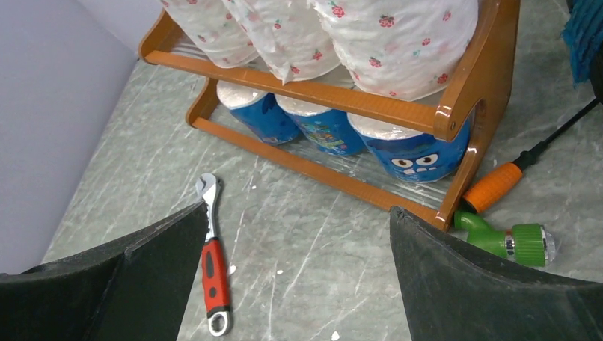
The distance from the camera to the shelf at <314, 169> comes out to 44.1cm.
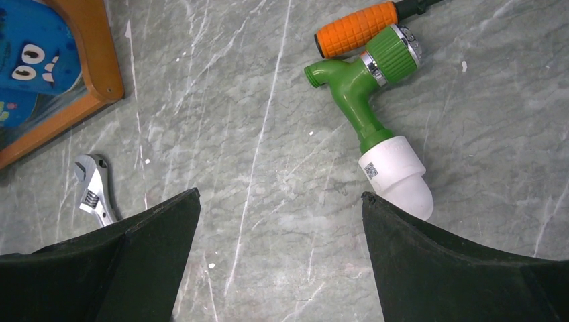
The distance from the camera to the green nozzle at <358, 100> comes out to 22.2cm.
